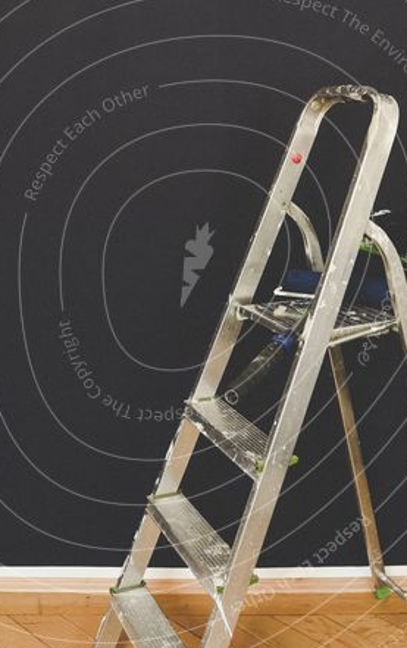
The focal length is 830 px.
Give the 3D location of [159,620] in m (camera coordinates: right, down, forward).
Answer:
(-0.09, 0.59, 1.66)

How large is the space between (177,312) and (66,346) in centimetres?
26

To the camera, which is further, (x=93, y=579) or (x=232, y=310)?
(x=93, y=579)

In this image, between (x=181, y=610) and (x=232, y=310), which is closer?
(x=232, y=310)

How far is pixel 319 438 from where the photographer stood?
1.95 metres

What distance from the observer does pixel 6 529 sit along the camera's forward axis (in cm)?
197

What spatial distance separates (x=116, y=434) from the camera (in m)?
1.92

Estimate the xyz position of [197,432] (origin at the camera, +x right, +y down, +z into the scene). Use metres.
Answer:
(-0.01, 0.22, 1.70)

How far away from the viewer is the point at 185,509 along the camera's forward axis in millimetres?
1671

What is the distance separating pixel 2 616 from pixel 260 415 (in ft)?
2.57

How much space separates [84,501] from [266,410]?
48 cm

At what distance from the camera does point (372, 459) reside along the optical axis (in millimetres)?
1977

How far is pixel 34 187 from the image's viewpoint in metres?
1.80

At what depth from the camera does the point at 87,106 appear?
5.76ft

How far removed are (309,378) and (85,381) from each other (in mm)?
670

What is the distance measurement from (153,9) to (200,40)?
0.38ft

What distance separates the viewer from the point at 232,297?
1.65 meters

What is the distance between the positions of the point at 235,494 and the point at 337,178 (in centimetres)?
77

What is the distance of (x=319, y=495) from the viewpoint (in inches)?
77.9

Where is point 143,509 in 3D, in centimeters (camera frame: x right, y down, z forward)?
(-14, 44, 197)
